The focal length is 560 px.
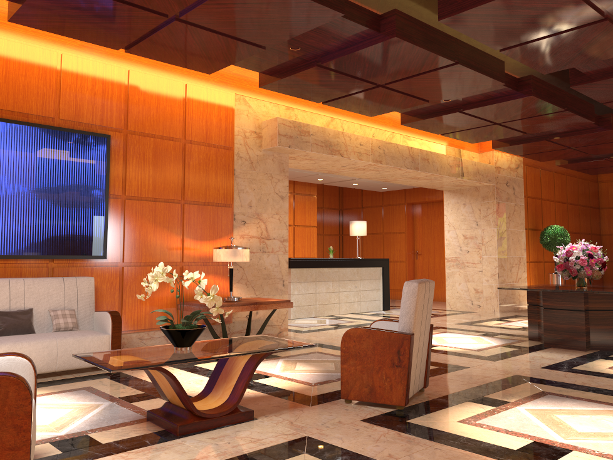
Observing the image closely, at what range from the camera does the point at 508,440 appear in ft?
11.5

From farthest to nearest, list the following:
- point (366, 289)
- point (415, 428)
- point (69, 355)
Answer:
point (366, 289) → point (69, 355) → point (415, 428)

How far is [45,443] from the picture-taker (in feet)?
11.3

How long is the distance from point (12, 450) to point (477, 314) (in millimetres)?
10247

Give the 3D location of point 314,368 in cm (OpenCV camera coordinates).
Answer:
(8, 143, 583)

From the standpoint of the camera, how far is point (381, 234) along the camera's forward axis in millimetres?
16058

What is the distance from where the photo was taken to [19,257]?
5.76m

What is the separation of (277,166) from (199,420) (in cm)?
513

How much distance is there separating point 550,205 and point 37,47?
12808 millimetres

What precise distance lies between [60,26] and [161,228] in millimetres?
2679

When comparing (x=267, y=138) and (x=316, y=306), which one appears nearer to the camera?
(x=267, y=138)

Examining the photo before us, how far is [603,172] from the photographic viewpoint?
13744mm

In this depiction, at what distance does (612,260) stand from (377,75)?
1343 centimetres

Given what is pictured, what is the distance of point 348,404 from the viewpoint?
4.38 m

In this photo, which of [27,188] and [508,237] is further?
[508,237]

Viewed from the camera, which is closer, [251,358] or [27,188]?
[251,358]

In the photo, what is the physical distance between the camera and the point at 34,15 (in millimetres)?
4839

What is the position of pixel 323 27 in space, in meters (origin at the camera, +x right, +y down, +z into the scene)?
(0.17, -1.97, 5.35)

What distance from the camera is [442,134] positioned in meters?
9.62

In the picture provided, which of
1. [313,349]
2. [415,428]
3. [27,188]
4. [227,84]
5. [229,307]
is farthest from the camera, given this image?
[227,84]

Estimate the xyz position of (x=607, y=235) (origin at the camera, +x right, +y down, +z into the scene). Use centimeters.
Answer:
(906, 16, 1682)

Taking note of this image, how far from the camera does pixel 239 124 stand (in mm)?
7869

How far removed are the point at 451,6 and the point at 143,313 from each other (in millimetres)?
4800
